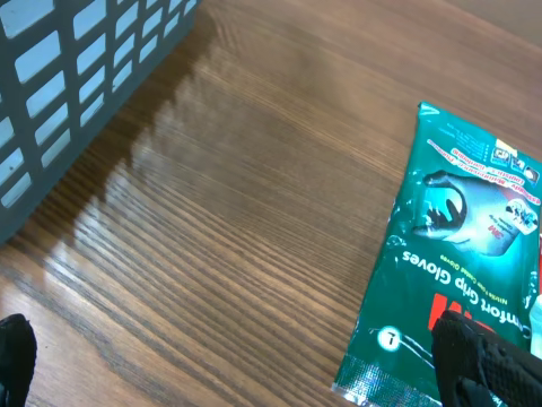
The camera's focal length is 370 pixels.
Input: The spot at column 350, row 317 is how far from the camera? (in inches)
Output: 10.3 inches
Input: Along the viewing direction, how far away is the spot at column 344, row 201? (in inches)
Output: 12.3 inches
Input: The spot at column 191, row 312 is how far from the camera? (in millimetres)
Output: 231 millimetres
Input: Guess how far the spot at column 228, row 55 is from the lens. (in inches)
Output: 14.3 inches
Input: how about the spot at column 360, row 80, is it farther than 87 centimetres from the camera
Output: no
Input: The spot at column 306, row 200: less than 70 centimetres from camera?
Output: yes
